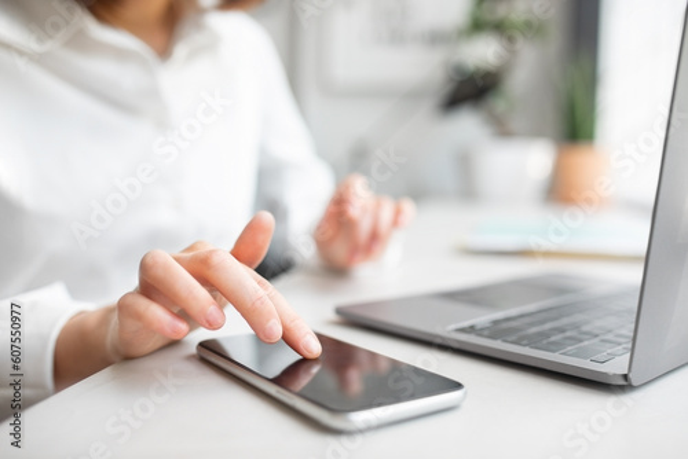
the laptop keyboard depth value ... 0.67 meters
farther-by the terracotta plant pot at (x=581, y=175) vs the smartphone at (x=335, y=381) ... 1.17 meters
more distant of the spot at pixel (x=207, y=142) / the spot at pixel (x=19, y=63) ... the spot at pixel (x=207, y=142)
